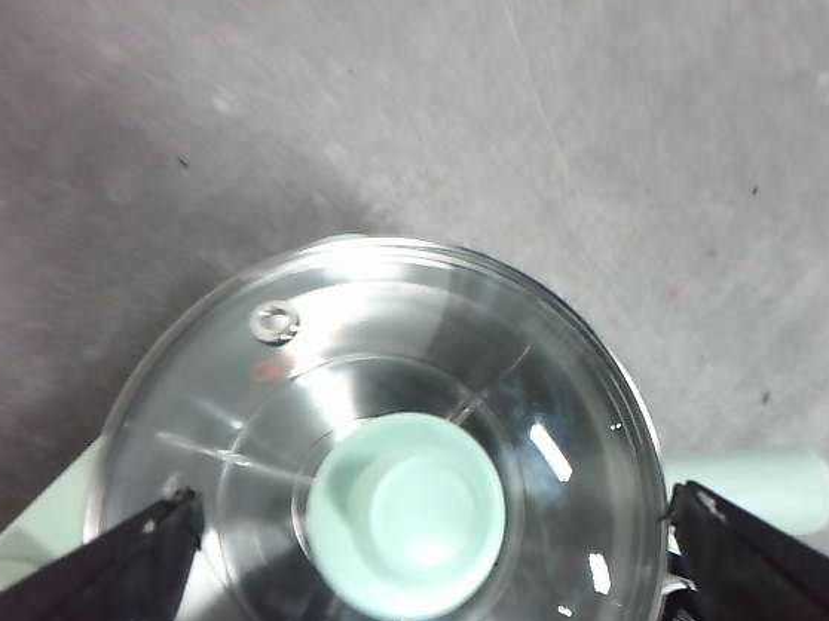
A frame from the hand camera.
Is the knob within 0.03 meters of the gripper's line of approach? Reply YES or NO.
YES.
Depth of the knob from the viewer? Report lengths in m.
About 0.144 meters.
